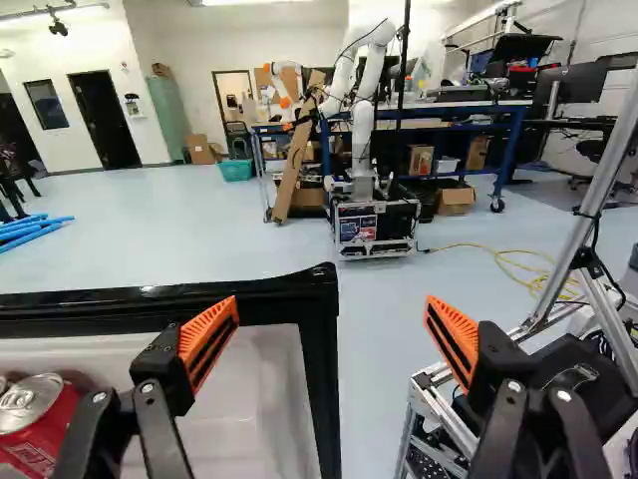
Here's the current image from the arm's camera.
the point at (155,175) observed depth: 4.79 metres
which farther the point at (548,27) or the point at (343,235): the point at (548,27)
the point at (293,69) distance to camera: 4.22 metres
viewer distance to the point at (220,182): 4.03 metres
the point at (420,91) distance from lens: 2.08 metres
